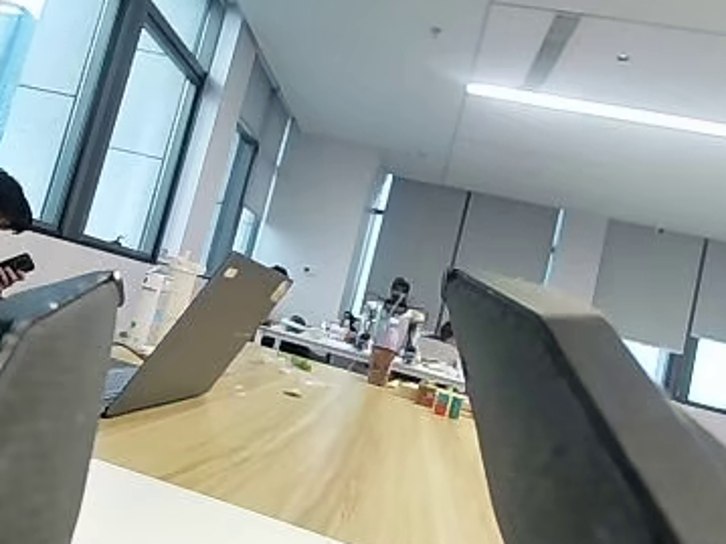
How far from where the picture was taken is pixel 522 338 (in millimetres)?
80

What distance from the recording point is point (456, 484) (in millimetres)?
967

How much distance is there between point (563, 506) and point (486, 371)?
23 mm

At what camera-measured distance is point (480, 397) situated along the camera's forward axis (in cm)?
9.3

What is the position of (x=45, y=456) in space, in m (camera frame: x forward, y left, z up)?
(0.072, 0.040, -0.023)

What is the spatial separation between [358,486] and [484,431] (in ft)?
2.428

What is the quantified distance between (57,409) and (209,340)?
30.91 inches

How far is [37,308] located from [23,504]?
23 mm

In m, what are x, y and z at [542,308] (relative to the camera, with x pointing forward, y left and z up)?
(0.080, -0.022, -0.004)

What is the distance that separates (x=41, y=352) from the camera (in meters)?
0.070

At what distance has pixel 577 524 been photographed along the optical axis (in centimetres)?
6.9

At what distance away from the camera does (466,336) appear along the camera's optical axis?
98mm

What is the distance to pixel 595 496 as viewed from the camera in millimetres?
67

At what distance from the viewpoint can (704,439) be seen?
0.222ft

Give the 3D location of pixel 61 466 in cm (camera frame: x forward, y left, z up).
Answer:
(7.7, 4.0, -2.6)

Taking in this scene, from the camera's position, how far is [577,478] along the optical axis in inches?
2.73
